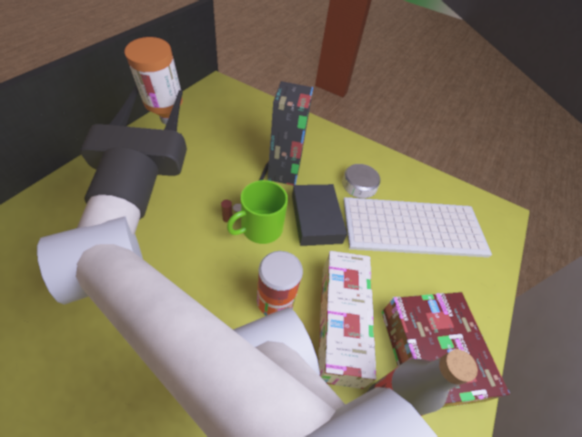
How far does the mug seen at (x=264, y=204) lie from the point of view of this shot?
Roughly 69.2 cm
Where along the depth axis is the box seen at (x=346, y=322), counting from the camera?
Roughly 50.6 cm
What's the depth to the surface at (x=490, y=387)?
Roughly 47.7 cm
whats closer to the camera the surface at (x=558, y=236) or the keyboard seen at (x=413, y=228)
The keyboard seen at (x=413, y=228)
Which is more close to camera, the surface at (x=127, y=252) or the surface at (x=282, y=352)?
The surface at (x=282, y=352)
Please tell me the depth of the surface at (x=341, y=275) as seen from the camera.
Roughly 55.4 cm
